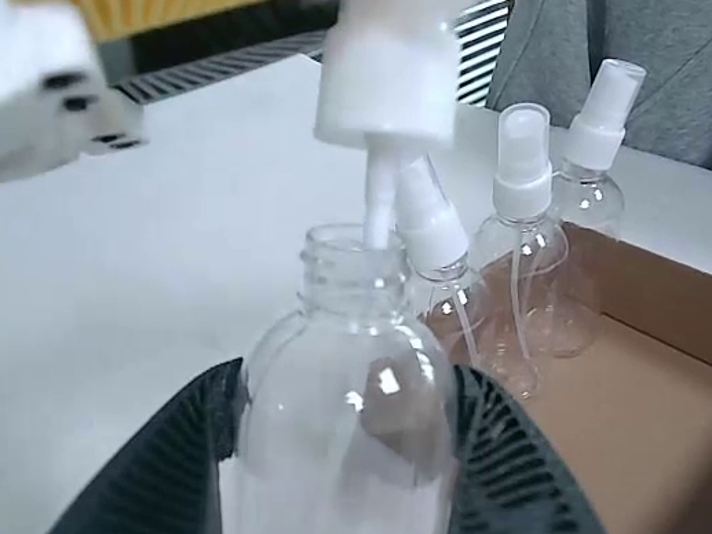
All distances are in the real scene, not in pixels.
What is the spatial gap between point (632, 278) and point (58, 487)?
12.16 inches

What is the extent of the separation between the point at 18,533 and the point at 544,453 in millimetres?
272

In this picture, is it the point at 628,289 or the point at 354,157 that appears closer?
the point at 628,289

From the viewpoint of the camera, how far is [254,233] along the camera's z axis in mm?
468

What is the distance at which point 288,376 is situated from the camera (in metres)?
0.113

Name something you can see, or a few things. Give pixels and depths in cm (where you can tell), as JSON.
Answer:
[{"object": "clear open-necked bottle", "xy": [344, 435]}, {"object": "box", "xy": [669, 406], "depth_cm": 31.1}]

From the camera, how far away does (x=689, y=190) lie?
0.469 m

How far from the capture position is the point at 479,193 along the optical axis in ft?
1.605

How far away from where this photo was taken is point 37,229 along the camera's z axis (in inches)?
19.32

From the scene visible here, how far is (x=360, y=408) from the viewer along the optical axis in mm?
110

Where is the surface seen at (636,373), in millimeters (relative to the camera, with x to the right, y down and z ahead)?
(145, 55, 329)

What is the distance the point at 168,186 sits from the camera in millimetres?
533

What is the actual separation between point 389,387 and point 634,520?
208mm

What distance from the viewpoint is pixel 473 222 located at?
1.501 feet

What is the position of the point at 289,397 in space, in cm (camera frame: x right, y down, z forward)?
(-1.2, 2.3, 11.2)

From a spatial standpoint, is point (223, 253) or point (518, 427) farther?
point (223, 253)

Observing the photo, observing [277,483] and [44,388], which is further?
[44,388]

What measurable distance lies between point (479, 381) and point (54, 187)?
1.709 ft
